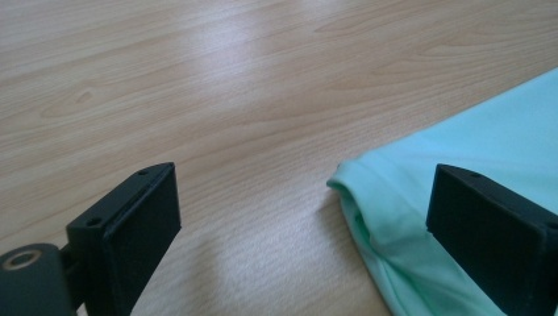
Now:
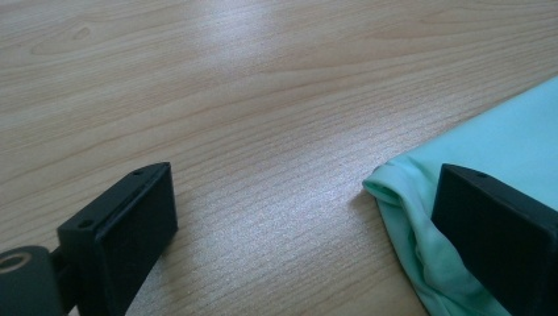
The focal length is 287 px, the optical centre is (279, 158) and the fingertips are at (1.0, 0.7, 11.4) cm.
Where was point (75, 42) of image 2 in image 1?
[79, 105]
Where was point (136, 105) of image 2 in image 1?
[131, 158]
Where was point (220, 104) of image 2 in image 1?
[202, 154]
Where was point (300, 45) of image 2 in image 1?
[270, 99]
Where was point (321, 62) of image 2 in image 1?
[288, 113]
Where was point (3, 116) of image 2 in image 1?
[18, 173]
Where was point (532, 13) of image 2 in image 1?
[463, 63]
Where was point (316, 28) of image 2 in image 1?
[284, 83]
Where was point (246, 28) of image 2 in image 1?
[225, 85]
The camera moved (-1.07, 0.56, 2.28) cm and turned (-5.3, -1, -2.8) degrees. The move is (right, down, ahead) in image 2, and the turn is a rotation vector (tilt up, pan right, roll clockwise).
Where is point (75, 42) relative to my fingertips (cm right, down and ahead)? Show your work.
Same point in image 1: (79, 105)
Lens distortion: small
Corrected for the turn = (79, 105) rotated by (5.3, 1, 2.8) degrees = (85, 68)
Disparity in y = 68 - 42 = 26 px
Pixels from centre = 68 - 158 = -90 px
Depth = (focal length * move down - pixels from centre * move ahead) / disparity = (287 * 0.56 - (-90) * 2.28) / 26 = (160.72 - (-205.2)) / 26 = 365.92 / 26 = 14.1 cm
Right of the camera = (x - centre x) * depth / focal length = (75 - 279) * 14.1 / 287 = -10.0 cm
Down from the camera = (y - centre y) * depth / focal length = (42 - 158) * 14.1 / 287 = -5.7 cm
Offset = (right, down, depth) - fingertips = (-10.0, -5.7, 14.1) - (1.0, 0.7, 11.4) = (-11.0, -6.4, 2.7) cm
Would the fingertips close on that exact spot? no
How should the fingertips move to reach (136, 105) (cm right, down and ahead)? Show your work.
Same point in image 1: (131, 158)
Lens distortion: small
Corrected for the turn = (131, 158) rotated by (5.3, 1, 2.8) degrees = (137, 124)
Disparity in y = 124 - 105 = 19 px
Pixels from centre = 124 - 158 = -34 px
Depth = (focal length * move down - pixels from centre * move ahead) / disparity = (287 * 0.56 - (-34) * 2.28) / 19 = (160.72 - (-77.52)) / 19 = 238.24 / 19 = 12.5 cm
Right of the camera = (x - centre x) * depth / focal length = (136 - 279) * 12.5 / 287 = -6.2 cm
Down from the camera = (y - centre y) * depth / focal length = (105 - 158) * 12.5 / 287 = -2.3 cm
Offset = (right, down, depth) - fingertips = (-6.2, -2.3, 12.5) - (1.0, 0.7, 11.4) = (-7.2, -3.0, 1.1) cm
Would the fingertips close on that exact spot? no
